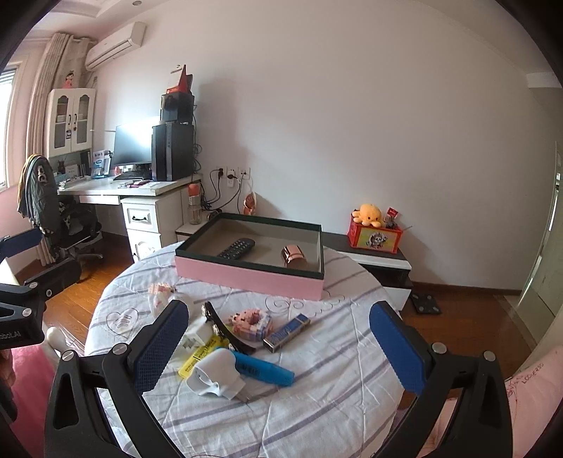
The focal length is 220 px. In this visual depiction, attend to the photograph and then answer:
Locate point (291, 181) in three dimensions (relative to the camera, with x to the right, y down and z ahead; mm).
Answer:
(97, -394, 1408)

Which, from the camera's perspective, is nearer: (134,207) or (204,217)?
(134,207)

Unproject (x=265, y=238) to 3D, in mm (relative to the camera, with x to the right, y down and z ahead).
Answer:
(-31, -7, 577)

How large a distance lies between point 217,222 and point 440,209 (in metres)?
1.577

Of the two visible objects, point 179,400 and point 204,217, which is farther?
point 204,217

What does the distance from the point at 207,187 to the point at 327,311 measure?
139.2cm

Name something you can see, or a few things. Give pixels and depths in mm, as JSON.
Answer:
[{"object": "blue marker", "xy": [262, 368], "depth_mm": 222}, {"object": "remote control", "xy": [236, 248], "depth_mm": 480}]

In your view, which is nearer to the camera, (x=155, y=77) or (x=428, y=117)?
(x=428, y=117)

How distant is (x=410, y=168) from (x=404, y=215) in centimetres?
34.2

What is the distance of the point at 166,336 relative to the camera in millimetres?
80

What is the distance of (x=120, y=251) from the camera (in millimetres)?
1718

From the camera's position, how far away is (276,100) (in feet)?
3.956

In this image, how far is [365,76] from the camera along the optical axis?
41.08 inches

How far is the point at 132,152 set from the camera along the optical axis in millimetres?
1315

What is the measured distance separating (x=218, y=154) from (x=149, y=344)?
153.0 centimetres

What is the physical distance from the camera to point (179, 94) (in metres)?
1.016

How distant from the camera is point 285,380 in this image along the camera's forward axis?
214mm

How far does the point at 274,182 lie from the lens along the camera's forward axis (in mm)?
1425
